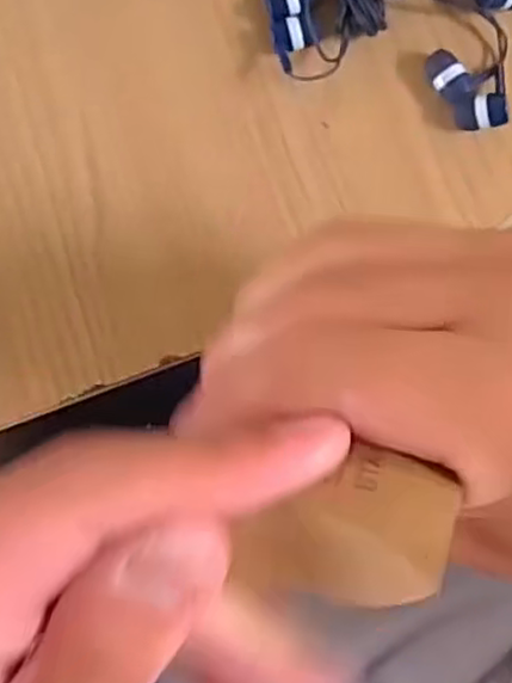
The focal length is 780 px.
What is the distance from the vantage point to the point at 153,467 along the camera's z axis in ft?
0.453

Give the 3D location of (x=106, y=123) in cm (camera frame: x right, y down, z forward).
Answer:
(-5.3, -7.9, 27.4)

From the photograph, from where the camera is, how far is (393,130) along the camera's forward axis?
0.265m

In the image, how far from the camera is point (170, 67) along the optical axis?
27.0 cm

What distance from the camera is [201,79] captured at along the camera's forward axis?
10.58 inches

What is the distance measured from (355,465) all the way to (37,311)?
0.163 metres

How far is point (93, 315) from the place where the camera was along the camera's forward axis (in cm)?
27.5

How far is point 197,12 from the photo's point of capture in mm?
269

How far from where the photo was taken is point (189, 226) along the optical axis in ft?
0.892

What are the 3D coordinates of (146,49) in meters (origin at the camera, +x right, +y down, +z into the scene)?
(-0.040, -0.106, 0.271)

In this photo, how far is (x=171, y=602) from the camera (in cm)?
14.3

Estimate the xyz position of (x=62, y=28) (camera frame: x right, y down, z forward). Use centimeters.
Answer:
(-7.0, -11.5, 27.4)

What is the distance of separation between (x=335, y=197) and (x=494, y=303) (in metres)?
0.132

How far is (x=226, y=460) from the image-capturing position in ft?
0.461

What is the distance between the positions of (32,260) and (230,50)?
0.102 m
